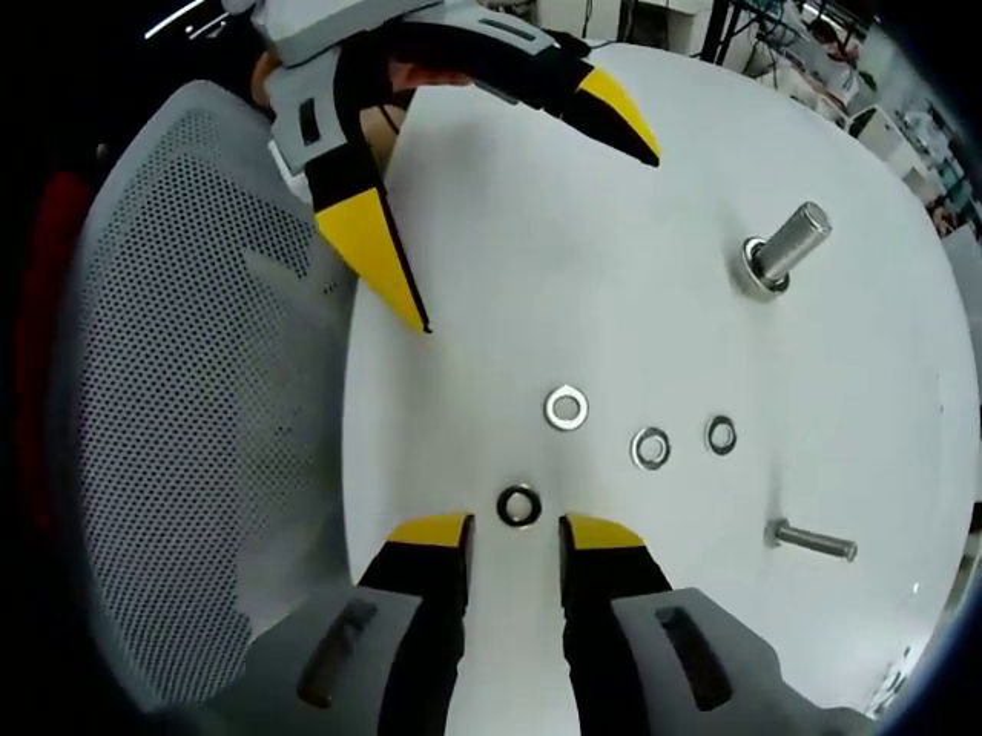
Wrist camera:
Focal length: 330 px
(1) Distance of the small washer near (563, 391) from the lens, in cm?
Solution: ~13.8 centimetres
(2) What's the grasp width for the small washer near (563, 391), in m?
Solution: ~0.019 metres
